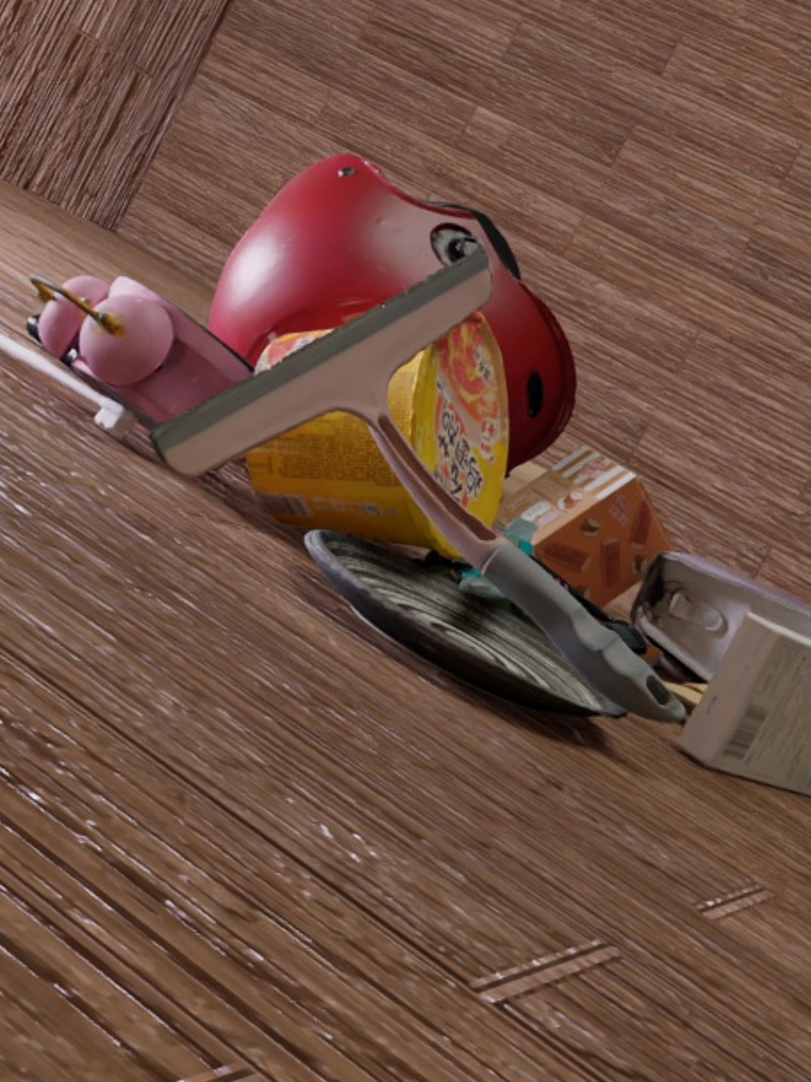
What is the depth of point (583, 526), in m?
1.175
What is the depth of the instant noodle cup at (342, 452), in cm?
89.9
